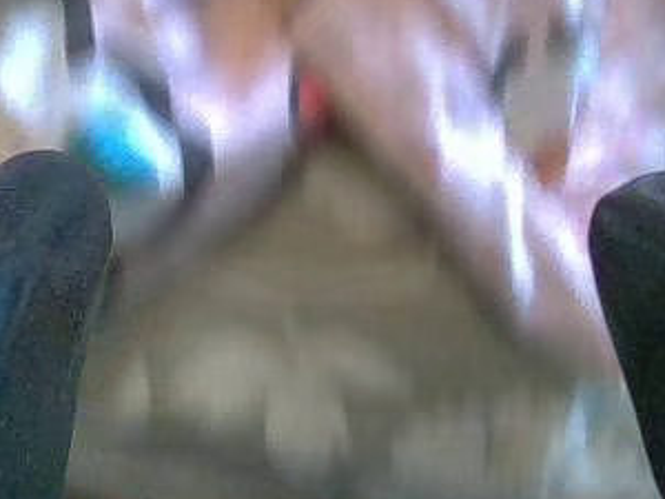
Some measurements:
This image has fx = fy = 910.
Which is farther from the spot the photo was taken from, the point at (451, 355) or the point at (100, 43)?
the point at (451, 355)
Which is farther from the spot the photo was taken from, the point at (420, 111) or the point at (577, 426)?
the point at (577, 426)
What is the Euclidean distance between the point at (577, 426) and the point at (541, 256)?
2.7 inches
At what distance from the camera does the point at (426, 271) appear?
12.2 inches
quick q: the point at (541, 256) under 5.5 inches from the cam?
no
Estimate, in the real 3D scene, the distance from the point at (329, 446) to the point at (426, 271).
2.9 inches
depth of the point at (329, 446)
12.9 inches
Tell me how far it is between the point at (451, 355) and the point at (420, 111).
3.5 inches
